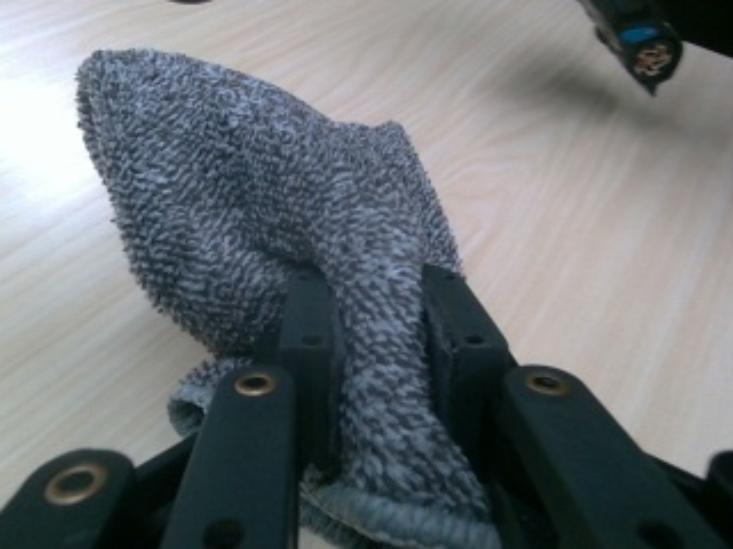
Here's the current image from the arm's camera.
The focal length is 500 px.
**Question:** Given 6 cm, is the grey terry cloth near (264, 216) nearer the camera than that? True or false?
**Answer:** False.

**Question:** How far from the camera would you say pixel (131, 33) is in cm? Number only.
**Answer:** 30.8

**Question:** Can you see whether pixel (230, 165) or pixel (720, 444) is farther from the camera?
**Answer:** pixel (720, 444)

**Question:** If you measured straight from pixel (131, 33) to the grey terry cloth near (264, 216) with a ruler, what would you get in cm? Number only.
**Answer:** 28.1

**Question:** From where this photo was taken, how far away is pixel (241, 165) in cm? Number only.
**Answer:** 10.4

